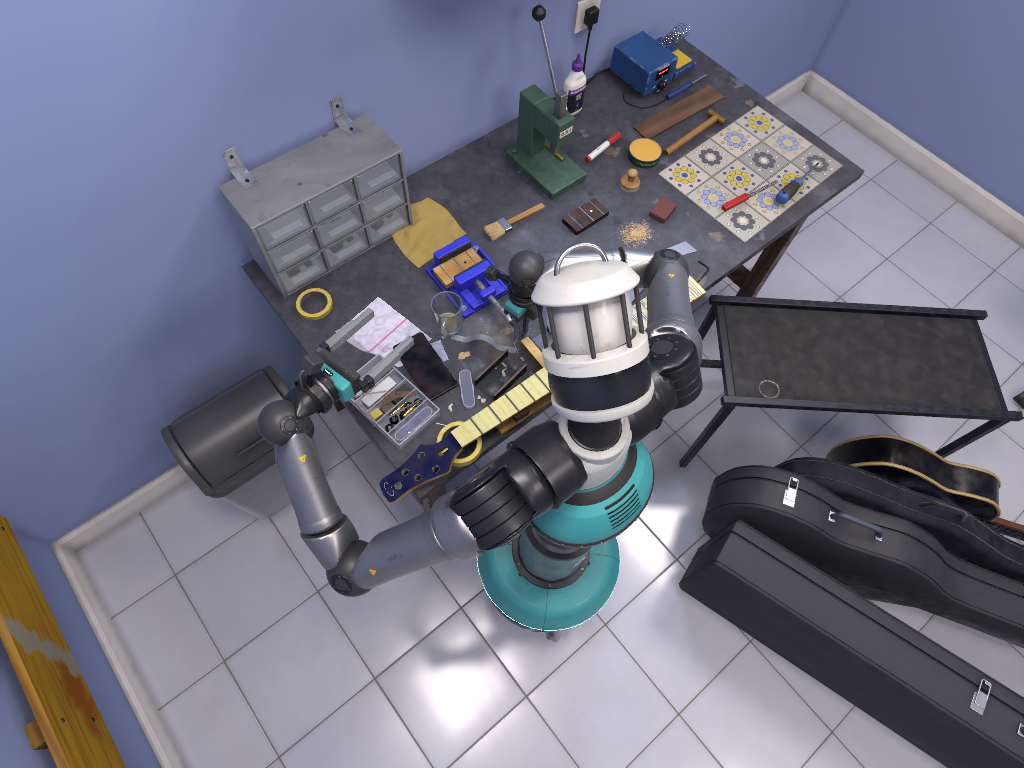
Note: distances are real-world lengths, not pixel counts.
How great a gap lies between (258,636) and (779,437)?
1.761 m

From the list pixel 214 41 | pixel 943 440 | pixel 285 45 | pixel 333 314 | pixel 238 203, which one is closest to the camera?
pixel 214 41

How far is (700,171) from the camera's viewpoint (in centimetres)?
170.9

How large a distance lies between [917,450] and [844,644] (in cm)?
62.8

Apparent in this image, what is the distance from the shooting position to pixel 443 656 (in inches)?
72.45

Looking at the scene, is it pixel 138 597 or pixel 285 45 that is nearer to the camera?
pixel 285 45

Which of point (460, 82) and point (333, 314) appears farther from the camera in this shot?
point (460, 82)

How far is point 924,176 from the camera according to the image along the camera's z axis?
2.772m

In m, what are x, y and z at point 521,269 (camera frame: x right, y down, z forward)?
(0.018, -0.215, 1.208)

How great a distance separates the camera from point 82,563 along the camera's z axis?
1.917 m

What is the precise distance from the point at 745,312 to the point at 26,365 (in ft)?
5.790

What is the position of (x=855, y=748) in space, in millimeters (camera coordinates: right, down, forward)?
(948, 1006, 1775)

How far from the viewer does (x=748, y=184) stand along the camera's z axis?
1695mm

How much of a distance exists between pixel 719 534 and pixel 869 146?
2.075 metres

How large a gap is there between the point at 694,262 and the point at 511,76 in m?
0.682

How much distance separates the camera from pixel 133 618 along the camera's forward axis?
1.854m

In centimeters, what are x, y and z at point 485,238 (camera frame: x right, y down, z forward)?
(-6.5, -35.8, 158.3)

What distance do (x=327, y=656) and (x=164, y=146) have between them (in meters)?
1.376

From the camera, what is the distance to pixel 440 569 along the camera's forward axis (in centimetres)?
195.0

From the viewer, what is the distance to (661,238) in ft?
5.264

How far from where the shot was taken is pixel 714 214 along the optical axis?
64.69 inches

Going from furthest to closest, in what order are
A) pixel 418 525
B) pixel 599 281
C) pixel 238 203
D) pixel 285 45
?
pixel 238 203, pixel 285 45, pixel 418 525, pixel 599 281

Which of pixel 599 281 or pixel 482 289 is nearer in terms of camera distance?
pixel 599 281
